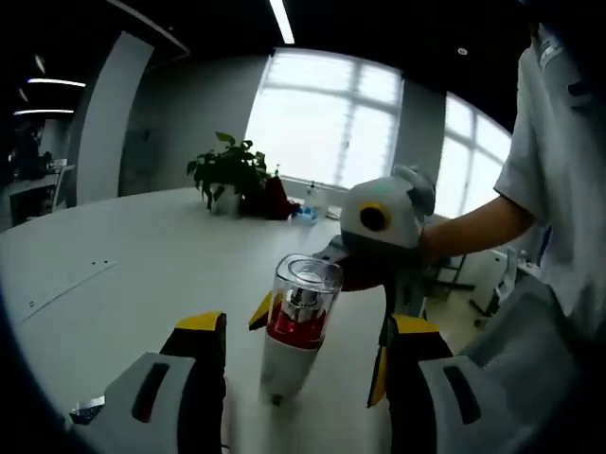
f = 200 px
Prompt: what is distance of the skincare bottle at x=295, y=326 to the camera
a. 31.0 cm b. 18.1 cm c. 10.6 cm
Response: c.

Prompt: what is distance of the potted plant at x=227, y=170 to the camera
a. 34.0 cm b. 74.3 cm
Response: b.

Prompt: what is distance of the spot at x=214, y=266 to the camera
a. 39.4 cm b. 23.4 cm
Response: a.

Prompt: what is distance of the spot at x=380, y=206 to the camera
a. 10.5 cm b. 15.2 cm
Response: b.

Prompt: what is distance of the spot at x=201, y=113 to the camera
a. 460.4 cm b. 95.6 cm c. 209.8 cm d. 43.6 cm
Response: c.

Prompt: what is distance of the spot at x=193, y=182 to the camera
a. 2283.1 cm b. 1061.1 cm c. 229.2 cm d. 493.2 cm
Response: c.

